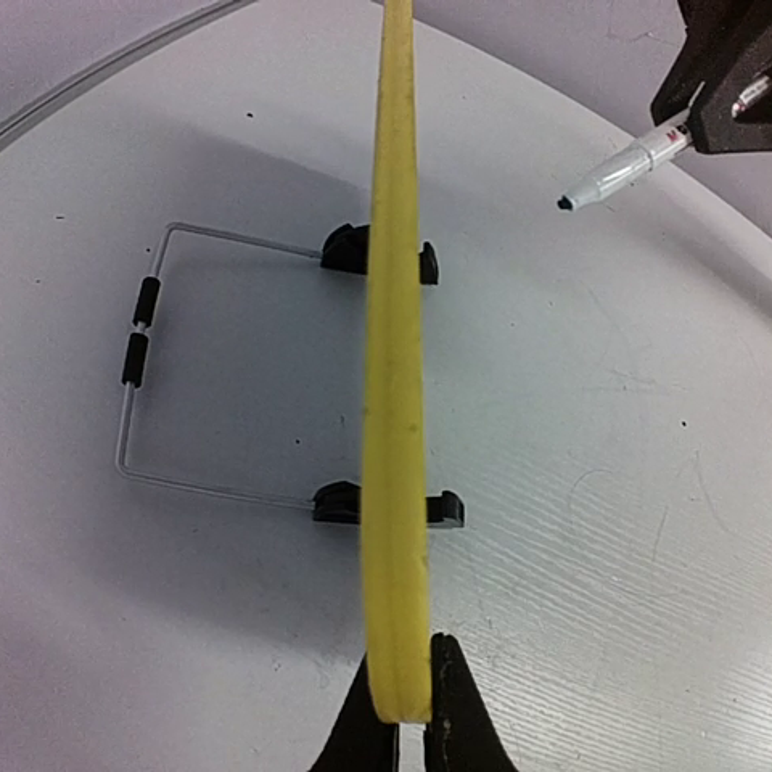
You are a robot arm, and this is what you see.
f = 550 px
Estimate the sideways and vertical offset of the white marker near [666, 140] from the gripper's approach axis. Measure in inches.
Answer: Right by 2.7 inches, then up by 3.5 inches.
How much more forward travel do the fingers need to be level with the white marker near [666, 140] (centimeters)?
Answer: ~8.8 centimeters.
